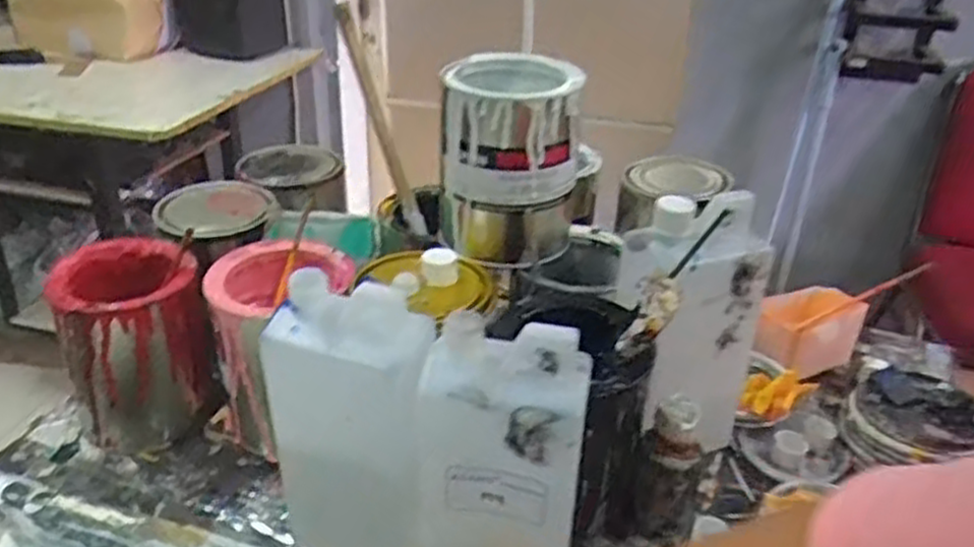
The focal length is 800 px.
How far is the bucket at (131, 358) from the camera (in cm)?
65.7
